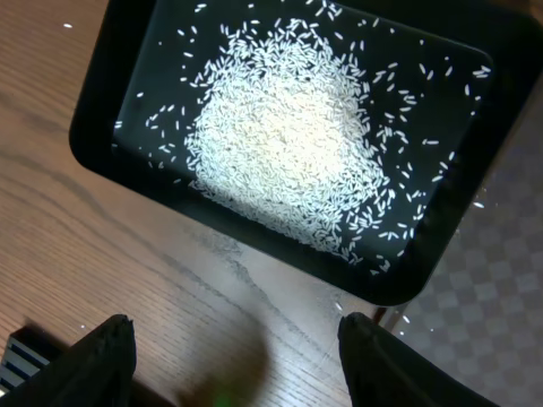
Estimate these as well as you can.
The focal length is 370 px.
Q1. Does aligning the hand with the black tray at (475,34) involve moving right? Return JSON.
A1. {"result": true}

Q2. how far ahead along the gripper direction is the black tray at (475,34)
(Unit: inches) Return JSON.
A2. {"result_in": 7.1}

